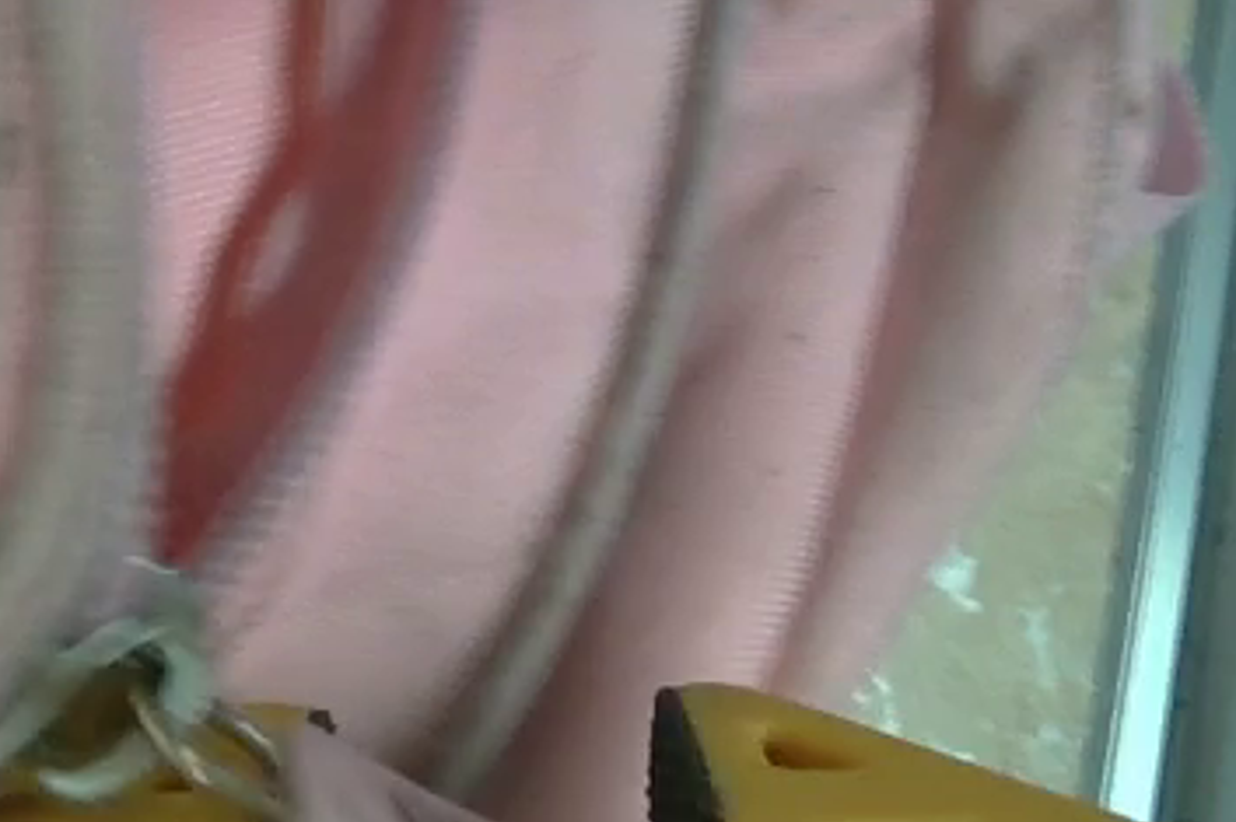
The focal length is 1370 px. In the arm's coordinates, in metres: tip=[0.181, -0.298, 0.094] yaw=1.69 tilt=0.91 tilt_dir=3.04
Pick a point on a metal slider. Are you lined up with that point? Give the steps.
Metal slider: pixel (120, 701)
Where the gripper would land if lowered vertically: (436, 764)
Error right in the picture ≈ -0.024 m
Error up in the picture ≈ 0.001 m
Picture right, in the arm's axes = (cos(yaw), sin(yaw)) = (cos(1.69), sin(1.69)) = (-0.119, 0.993)
Picture up, in the arm's axes = (-sin(yaw), cos(yaw)) = (-0.993, -0.119)
Move = error right × picture right + error up × picture up = -0.024 × (-0.119, 0.993) + 0.001 × (-0.993, -0.119) = (0.002, -0.024) m
Goal = tip + move = (0.181, -0.298) + (0.002, -0.024) = (0.183, -0.322) m
Length of the move = √(0.002² + (-0.024)²) = 0.024 m
Lined up (within 0.02 m)? 0.024 ≥ 0.02, so no
